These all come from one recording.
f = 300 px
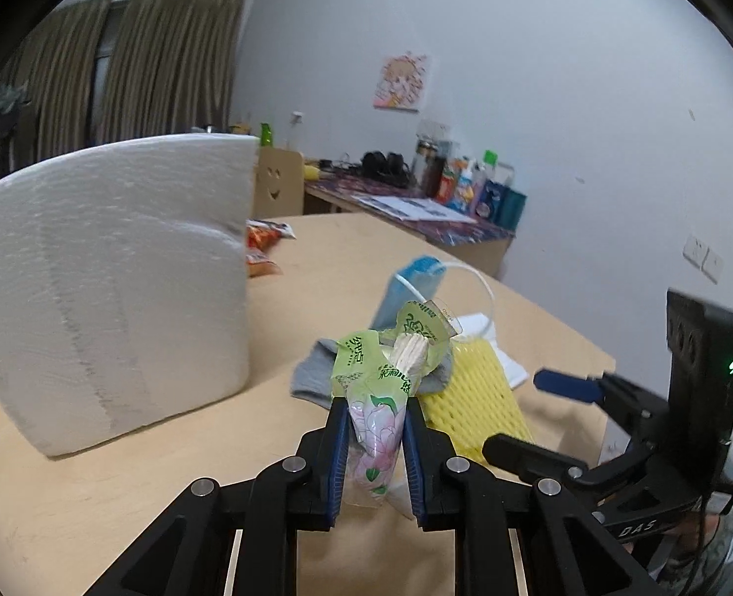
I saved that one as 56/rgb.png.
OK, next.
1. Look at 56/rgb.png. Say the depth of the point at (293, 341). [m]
0.248 meters.
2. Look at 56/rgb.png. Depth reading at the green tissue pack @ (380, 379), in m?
0.113 meters.
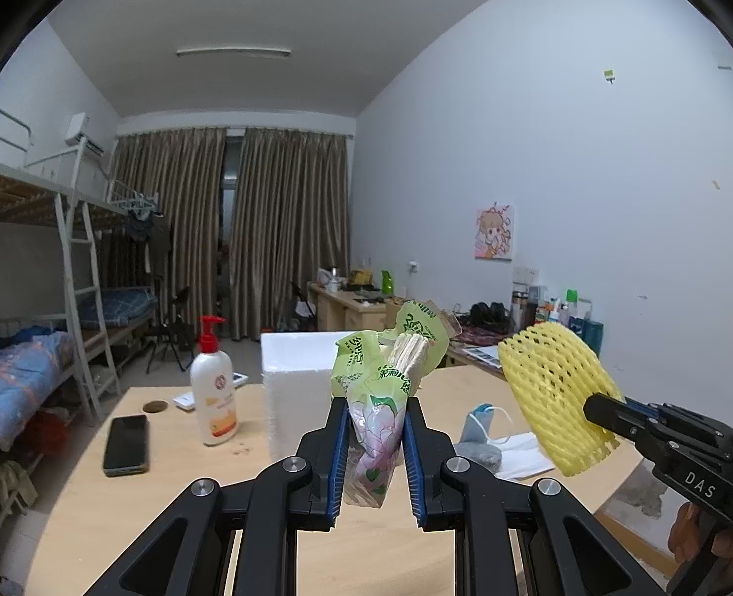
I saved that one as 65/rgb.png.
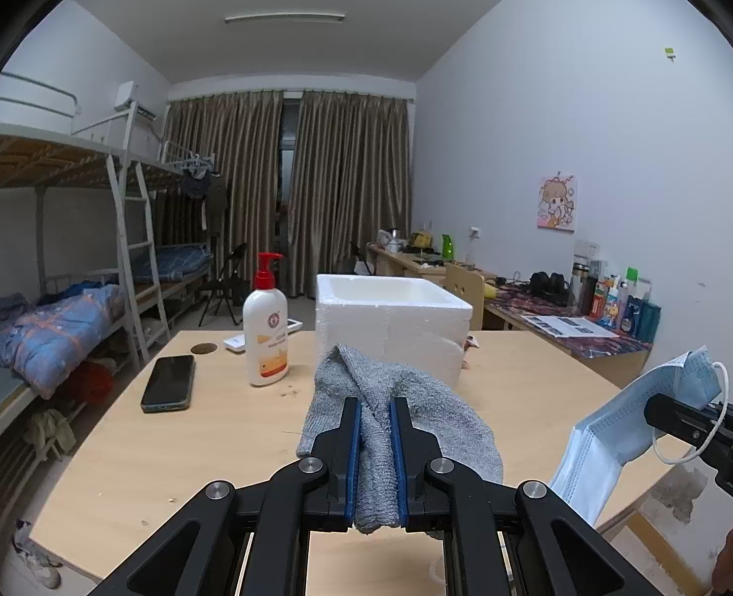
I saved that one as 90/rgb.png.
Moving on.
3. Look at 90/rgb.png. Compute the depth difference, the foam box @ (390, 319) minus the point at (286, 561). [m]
0.281 meters.
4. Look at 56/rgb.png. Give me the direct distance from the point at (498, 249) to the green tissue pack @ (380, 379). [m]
0.970 meters.
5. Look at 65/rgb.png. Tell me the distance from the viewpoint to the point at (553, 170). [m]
1.149 meters.
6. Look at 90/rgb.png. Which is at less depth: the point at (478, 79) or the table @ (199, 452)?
The table @ (199, 452).
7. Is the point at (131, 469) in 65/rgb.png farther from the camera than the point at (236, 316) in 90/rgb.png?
No.
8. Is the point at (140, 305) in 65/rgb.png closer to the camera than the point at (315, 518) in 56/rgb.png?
No.
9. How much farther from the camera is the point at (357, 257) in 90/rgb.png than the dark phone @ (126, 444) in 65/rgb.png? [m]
2.930 meters.
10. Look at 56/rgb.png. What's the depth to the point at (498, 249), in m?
0.953 meters.
